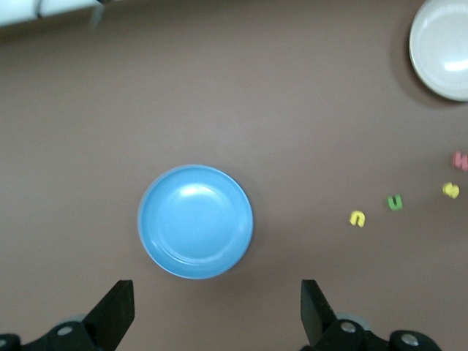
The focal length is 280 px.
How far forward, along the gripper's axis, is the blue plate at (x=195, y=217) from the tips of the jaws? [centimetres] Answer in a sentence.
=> In the pointing direction, the distance still to close between the jaws and the blue plate at (x=195, y=217) is 34.2 centimetres.
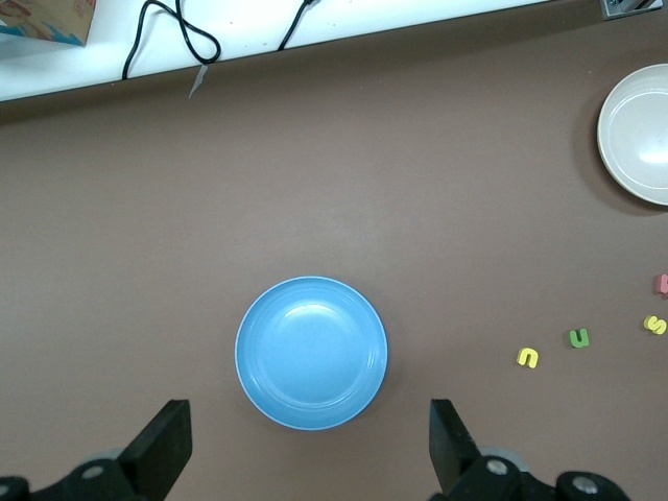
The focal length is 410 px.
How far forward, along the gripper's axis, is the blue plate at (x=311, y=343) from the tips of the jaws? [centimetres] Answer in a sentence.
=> In the pointing direction, the distance still to close between the jaws and the blue plate at (x=311, y=343) is 37.0 centimetres.
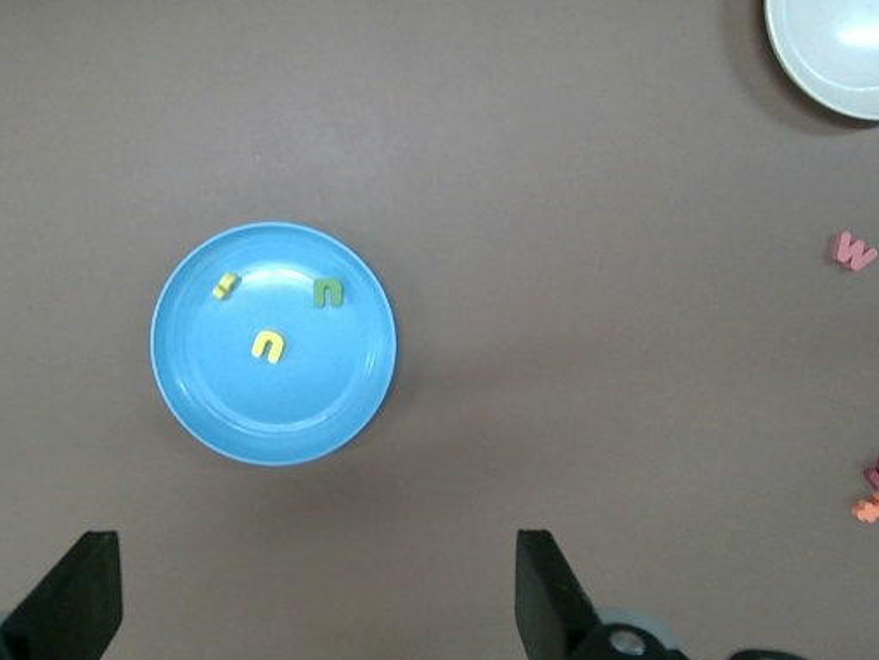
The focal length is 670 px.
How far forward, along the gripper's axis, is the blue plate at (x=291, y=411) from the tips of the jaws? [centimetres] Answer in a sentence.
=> In the pointing direction, the distance still to close between the jaws and the blue plate at (x=291, y=411) is 39.1 centimetres.
